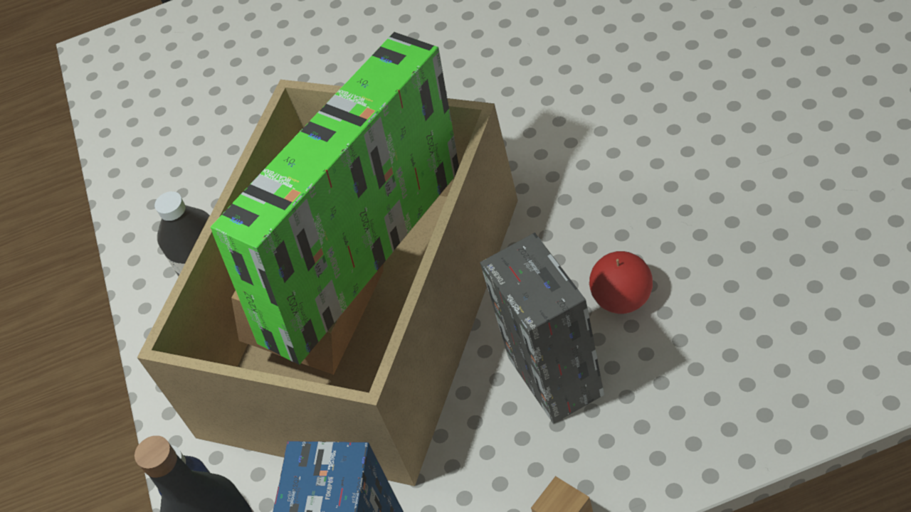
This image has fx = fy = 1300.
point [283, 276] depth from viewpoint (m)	1.20
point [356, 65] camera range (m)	1.72
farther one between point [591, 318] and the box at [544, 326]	point [591, 318]
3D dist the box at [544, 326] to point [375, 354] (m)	0.29
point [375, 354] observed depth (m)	1.44
